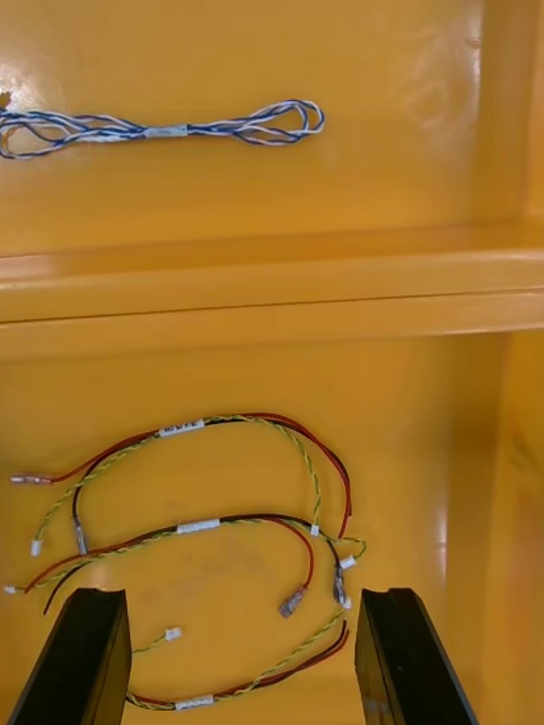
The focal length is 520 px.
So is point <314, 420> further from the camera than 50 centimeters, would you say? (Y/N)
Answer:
N
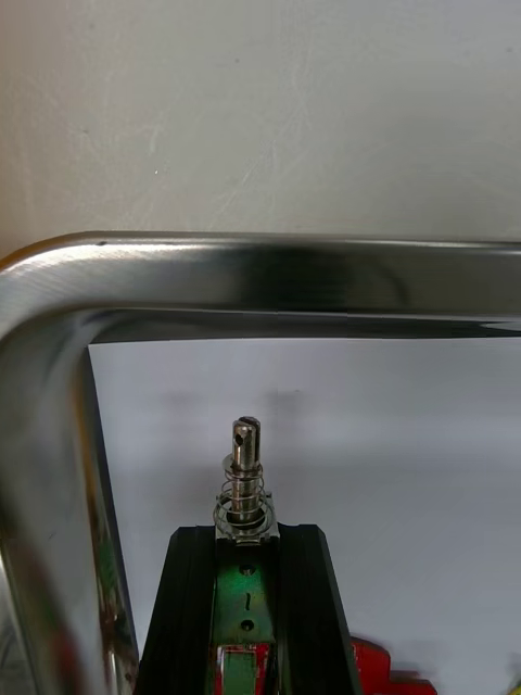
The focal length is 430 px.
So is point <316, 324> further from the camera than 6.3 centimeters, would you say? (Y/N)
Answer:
Y
